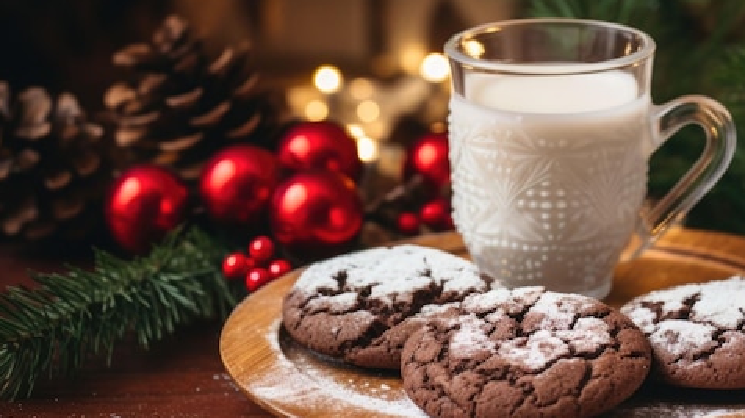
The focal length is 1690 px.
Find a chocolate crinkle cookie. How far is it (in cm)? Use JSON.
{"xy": [523, 359], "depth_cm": 53.7}
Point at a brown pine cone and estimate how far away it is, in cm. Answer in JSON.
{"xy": [185, 100], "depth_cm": 74.4}
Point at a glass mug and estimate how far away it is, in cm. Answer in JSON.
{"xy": [567, 151], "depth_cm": 61.3}
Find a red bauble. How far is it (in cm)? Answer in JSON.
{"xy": [315, 210], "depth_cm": 69.3}
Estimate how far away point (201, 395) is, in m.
0.596
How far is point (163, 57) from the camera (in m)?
0.756
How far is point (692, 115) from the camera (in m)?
0.642
